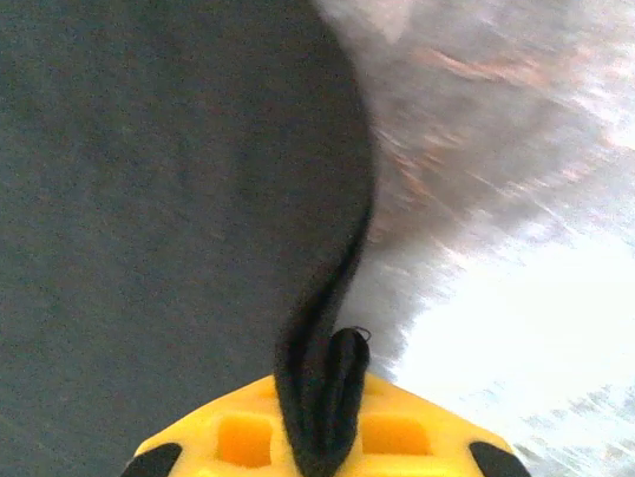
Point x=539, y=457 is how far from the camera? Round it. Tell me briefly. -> Roughly 5 inches from the viewpoint.
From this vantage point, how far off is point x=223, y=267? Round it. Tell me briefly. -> The depth is 5 inches.
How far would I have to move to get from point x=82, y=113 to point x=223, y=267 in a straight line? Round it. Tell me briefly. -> 2 inches
